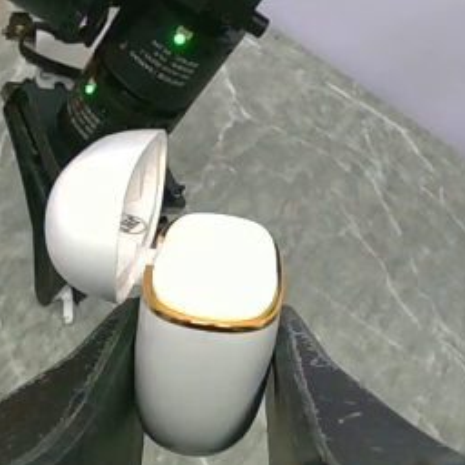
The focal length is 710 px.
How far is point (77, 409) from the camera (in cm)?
8.9
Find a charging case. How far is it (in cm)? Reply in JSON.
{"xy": [202, 384], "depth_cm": 10.7}
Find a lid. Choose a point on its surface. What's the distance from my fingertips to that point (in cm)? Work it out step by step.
Where the fingertips would meet: pixel (212, 318), depth ~ 14.9 cm
Lid: pixel (104, 215), depth ~ 12.5 cm
Ahead = object depth - fingertip depth = 12.5 - 14.9 = -2.4 cm
Right of the fingertips ~ -1.8 cm
Down from the fingertips ~ -2.1 cm
Distance = sqrt(ahead**2 + right**2 + down**2) = sqrt((-2.4)**2 + (-1.8)**2 + (-2.1)**2) = 3.7 cm
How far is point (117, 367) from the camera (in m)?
0.106
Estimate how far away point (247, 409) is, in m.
0.112
